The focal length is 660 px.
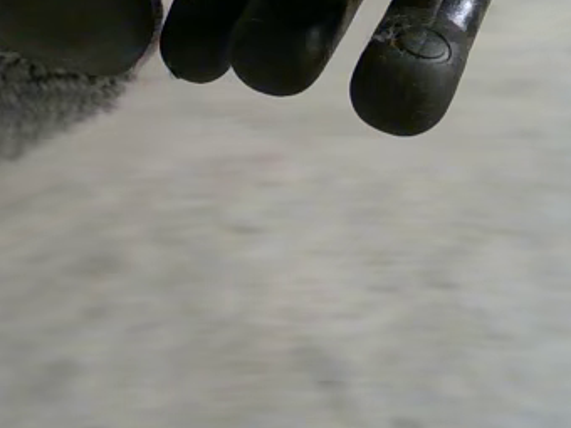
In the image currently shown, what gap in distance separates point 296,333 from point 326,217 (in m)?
0.093

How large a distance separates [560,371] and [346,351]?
0.544 feet

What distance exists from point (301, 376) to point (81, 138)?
246mm

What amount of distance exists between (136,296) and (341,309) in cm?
15.5

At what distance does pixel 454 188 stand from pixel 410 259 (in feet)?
0.240

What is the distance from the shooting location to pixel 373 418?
1.672 feet

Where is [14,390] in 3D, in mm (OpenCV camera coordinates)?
(-189, 123, 456)

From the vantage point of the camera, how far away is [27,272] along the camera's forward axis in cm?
47.5

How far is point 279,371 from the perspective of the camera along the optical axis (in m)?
0.502

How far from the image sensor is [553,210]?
58.3cm

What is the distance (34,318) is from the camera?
1.541ft

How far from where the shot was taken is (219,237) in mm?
515

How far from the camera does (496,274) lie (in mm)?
558

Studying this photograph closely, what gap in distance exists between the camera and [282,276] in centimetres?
51.9

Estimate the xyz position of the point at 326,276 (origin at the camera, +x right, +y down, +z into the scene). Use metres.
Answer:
(0.030, 0.046, 0.527)

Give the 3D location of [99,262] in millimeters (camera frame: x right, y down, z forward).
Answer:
(-139, 37, 490)

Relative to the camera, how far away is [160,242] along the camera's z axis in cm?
50.4
